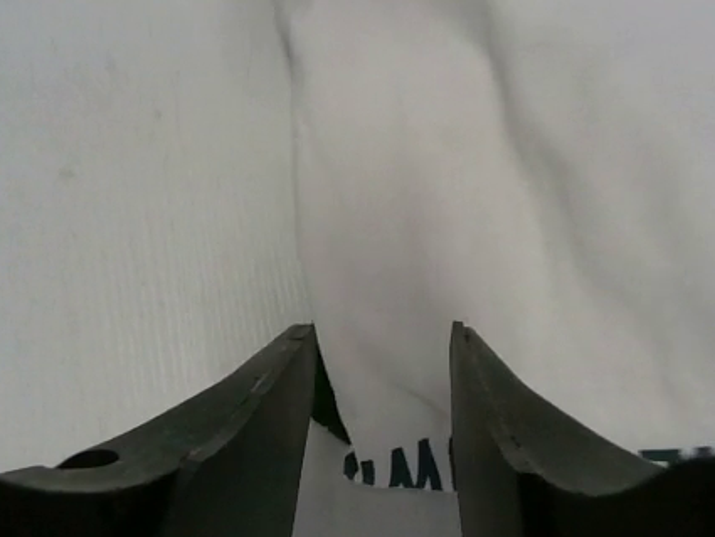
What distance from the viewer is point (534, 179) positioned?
0.213 m

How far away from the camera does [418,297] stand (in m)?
0.217

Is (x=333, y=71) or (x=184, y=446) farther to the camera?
(x=333, y=71)

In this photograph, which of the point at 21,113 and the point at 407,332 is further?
the point at 21,113

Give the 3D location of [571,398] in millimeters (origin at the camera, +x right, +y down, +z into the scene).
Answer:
(68, 41, 204)

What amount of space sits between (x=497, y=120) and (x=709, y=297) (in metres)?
0.088

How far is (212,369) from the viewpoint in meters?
0.259

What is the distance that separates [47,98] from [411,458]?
0.713 ft

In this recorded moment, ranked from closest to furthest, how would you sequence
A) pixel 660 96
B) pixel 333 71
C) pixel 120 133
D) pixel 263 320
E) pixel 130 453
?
1. pixel 130 453
2. pixel 660 96
3. pixel 333 71
4. pixel 263 320
5. pixel 120 133

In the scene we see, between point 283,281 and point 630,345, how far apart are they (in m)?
0.130

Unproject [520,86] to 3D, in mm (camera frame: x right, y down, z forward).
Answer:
(55, -61, 217)

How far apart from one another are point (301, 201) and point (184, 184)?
0.067 m

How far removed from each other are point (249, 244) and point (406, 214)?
0.245ft

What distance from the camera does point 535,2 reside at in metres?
0.216

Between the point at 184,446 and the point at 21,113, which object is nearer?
the point at 184,446

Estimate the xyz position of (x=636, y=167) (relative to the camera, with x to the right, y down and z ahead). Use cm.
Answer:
(8.9, -3.2, 20.3)

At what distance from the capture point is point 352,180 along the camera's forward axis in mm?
224

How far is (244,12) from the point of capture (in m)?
0.282

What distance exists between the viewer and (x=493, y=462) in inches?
3.09

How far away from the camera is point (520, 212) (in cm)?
21.2

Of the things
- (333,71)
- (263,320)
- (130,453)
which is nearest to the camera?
(130,453)

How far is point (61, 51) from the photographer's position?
0.297m

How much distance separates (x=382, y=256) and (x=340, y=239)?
0.015 m
